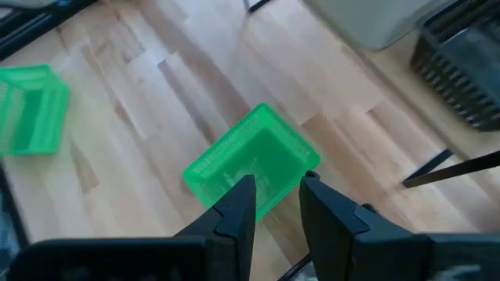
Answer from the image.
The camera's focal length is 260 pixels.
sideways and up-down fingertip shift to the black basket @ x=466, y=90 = Right 0.15 m, up 0.02 m.
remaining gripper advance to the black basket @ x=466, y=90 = 0.10 m.
